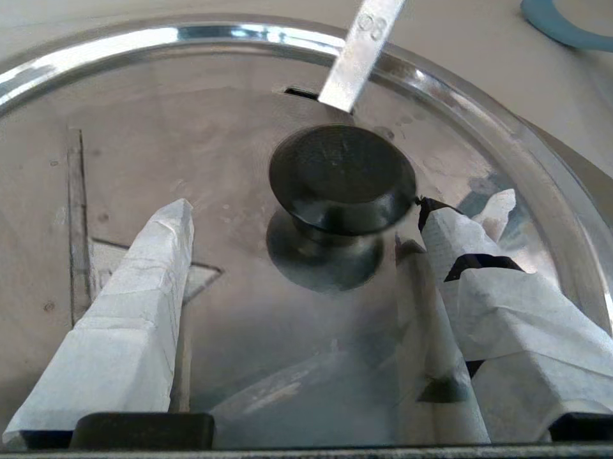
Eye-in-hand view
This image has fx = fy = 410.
What depth would a depth sensor at the camera report for pixel (355, 124)? Report lengths in meters.
Answer: about 0.168 m
Is it pixel (57, 281) or pixel (467, 124) that's closer to the camera?
Answer: pixel (57, 281)
How far back from the lens is pixel (140, 196)? Report lengths in meters.
Answer: about 0.135 m
What's the camera depth reading for pixel (10, 74)? Report lengths in meters.
Answer: about 0.160 m
Give me the depth of pixel (348, 178). Report lengths in meters.
Answer: about 0.117 m
Give me the depth of pixel (56, 66). Report lengths in meters.
Answer: about 0.169 m
